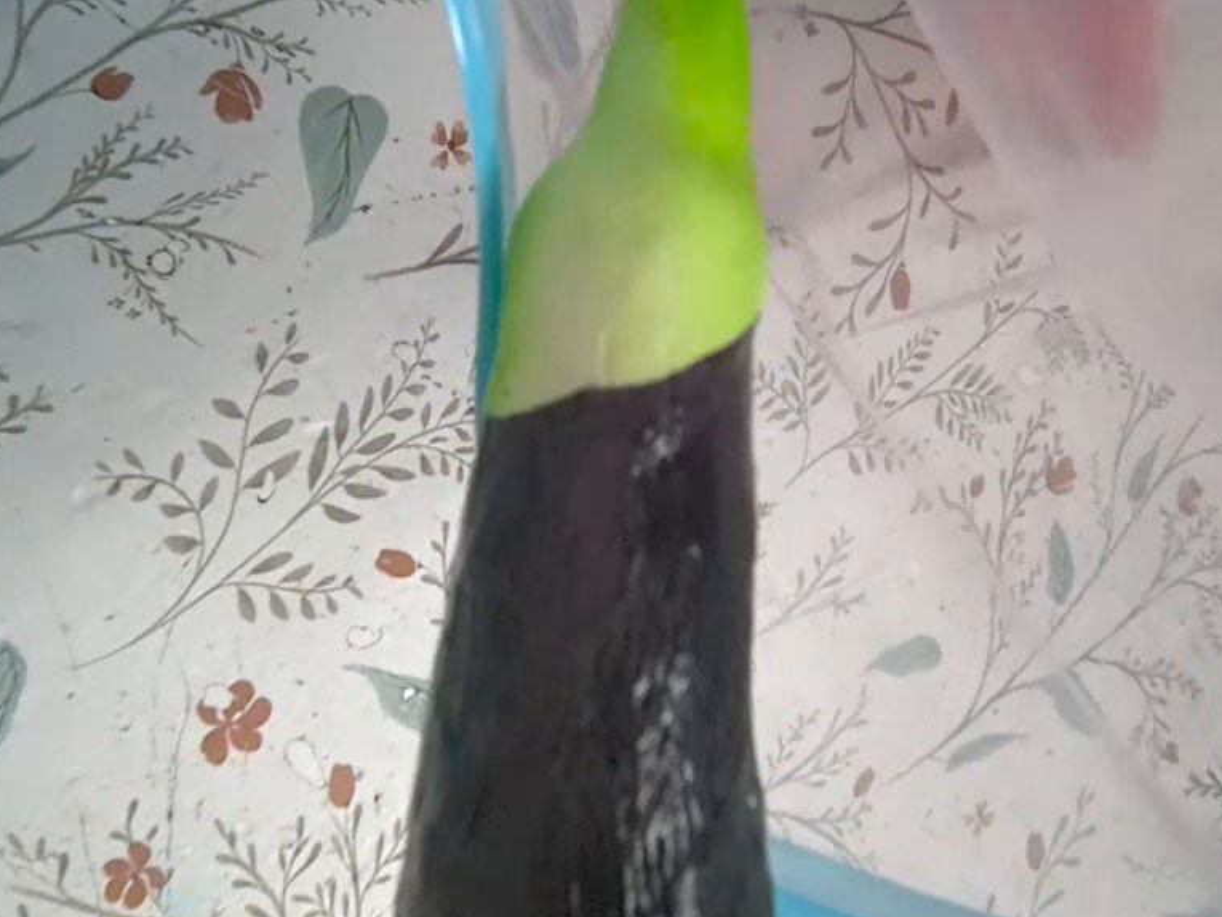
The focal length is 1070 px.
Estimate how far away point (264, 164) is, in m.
0.240
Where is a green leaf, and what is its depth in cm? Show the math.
Pixel: (344, 124)
Edges: (309, 239), (351, 93)
Apparent size = sqrt((351 - 309)^2 + (239 - 93)^2) = 152 px
Real size ≈ 3.3 cm
Depth = focal length * real size / apparent size = 1070 * 3.3 / 152 = 23.2 cm
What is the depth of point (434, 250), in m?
0.254
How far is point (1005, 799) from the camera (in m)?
0.327
